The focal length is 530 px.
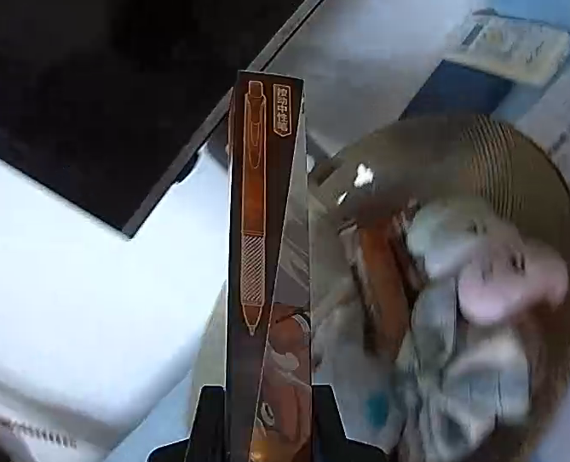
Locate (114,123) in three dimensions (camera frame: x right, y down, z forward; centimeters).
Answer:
(-10.4, -6.7, 31.1)

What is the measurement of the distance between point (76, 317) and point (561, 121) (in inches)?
17.27

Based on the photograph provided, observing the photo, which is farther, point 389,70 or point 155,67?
point 389,70

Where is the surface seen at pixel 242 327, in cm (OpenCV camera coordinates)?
(-0.9, 2.0, 10.7)

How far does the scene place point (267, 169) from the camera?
0.119 m

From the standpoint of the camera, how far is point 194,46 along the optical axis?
0.996ft

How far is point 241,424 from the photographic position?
0.328ft

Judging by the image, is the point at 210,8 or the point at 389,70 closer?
the point at 210,8

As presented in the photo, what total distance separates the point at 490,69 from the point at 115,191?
314 millimetres

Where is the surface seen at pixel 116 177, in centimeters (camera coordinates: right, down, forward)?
(-10.8, -3.5, 32.7)

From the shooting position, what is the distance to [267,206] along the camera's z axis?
0.116m

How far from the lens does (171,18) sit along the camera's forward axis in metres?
0.293

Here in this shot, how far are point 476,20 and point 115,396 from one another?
20.01 inches

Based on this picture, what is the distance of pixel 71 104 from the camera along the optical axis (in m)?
0.297

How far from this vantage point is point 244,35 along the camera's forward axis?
1.012 ft

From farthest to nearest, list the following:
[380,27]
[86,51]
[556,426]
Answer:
[380,27] > [86,51] > [556,426]

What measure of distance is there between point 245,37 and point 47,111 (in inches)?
5.07

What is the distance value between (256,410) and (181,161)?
259 mm

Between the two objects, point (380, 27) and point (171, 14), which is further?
point (380, 27)

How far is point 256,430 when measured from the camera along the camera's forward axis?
0.100 metres

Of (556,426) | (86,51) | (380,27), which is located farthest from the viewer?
(380,27)

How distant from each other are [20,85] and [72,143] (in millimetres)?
50

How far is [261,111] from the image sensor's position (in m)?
0.122
